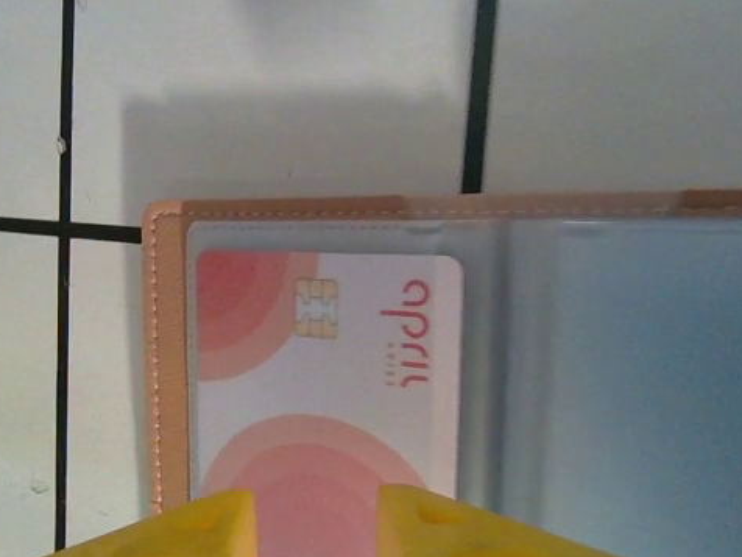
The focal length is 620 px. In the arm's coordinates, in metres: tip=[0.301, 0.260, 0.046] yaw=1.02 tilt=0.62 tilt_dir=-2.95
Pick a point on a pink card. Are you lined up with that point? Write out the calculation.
Pink card: at (326, 354)
Going straight down, the gripper lands at: (374, 468)
Error right in the image ≈ -0.009 m
Error up in the image ≈ 0.022 m
Image right, in the arm's axes = (cos(yaw), sin(yaw)) = (cos(1.02), sin(1.02)) = (0.523, 0.852)
Image up, in the arm's axes = (-sin(yaw), cos(yaw)) = (-0.852, 0.523)
Move = error right × image right + error up × image up = -0.009 × (0.523, 0.852) + 0.022 × (-0.852, 0.523) = (-0.023, 0.004) m
New position = tip + move = (0.301, 0.260) + (-0.023, 0.004) = (0.278, 0.264) m
Length of the move = √((-0.023)² + 0.004²) = 0.023 m
Lined up (within 0.02 m)? 0.023 ≥ 0.02, so no
